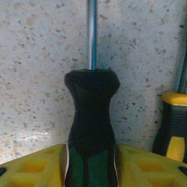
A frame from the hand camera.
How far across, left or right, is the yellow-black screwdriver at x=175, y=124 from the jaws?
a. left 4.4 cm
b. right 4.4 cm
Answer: b. right 4.4 cm
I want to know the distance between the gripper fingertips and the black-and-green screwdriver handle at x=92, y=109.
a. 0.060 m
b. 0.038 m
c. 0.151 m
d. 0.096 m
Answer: b. 0.038 m
